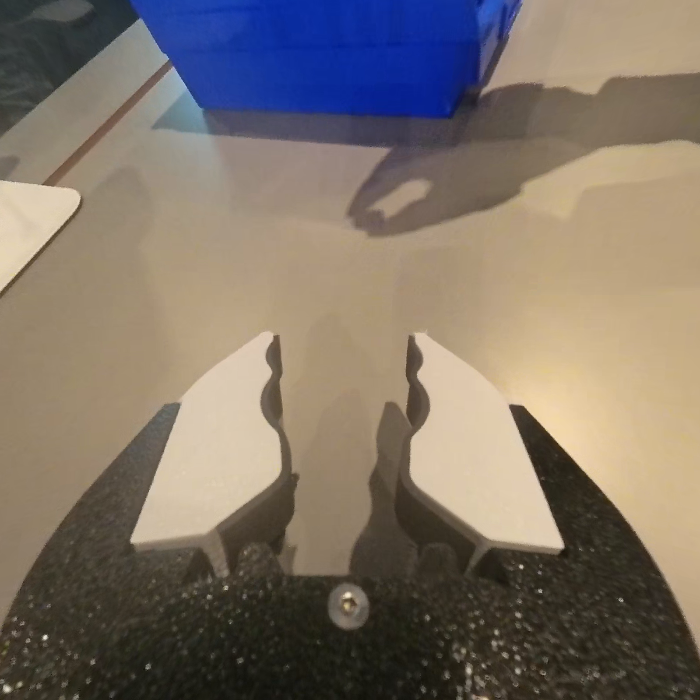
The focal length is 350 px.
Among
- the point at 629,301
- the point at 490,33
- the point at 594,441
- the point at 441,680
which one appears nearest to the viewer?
the point at 441,680

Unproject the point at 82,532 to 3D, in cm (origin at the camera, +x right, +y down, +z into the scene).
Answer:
(-4.7, 3.3, 6.0)

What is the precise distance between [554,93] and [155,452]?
0.359 meters

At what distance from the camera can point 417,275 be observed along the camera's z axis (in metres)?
0.219

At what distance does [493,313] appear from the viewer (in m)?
0.197

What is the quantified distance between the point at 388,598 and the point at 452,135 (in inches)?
12.33

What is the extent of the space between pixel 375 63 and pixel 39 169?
371mm

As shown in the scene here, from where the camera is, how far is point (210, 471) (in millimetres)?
72

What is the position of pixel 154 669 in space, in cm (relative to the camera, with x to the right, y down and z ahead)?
(-2.4, 4.0, 4.2)

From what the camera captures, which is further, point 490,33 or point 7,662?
point 490,33

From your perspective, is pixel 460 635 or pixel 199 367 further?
pixel 199 367

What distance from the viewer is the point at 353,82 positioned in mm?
291

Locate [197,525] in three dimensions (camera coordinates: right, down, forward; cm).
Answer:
(-2.8, 3.2, 6.2)

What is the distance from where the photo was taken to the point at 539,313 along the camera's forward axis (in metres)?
0.191

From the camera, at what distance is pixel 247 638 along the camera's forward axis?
1.76 inches

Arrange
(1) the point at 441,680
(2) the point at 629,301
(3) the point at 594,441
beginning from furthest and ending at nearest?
1. (2) the point at 629,301
2. (3) the point at 594,441
3. (1) the point at 441,680

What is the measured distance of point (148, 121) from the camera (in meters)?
0.387

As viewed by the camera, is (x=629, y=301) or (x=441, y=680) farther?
(x=629, y=301)

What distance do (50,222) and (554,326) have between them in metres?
0.414

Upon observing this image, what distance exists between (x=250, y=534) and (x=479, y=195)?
248 mm

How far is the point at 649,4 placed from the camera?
316mm

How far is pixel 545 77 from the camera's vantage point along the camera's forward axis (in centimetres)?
29.3

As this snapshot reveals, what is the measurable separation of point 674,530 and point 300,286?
0.707 feet
